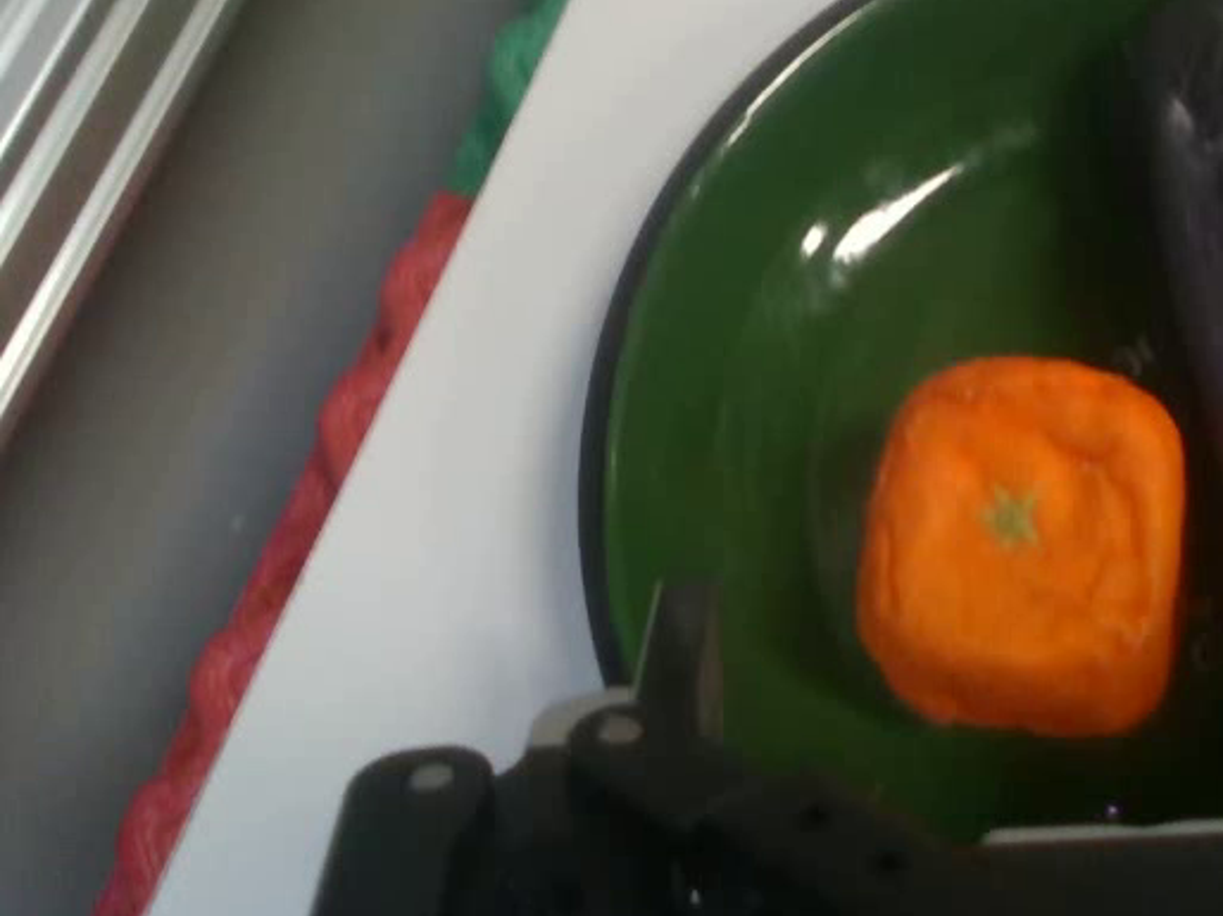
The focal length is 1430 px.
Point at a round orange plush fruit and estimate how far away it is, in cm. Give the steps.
Pixel: (1017, 581)
Edges: (1004, 727), (1040, 360)
Size in pixels = sqrt((1040 - 1004)^2 + (727 - 360)^2) = 369 px
Real size: about 6.0 cm
Depth = focal length * real size / size in pixels = 1430 * 6.0 / 369 = 23.3 cm
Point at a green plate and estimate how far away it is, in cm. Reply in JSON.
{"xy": [900, 208], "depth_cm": 28.3}
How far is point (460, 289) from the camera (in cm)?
29.3
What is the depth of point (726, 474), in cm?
26.6
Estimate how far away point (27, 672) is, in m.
0.475
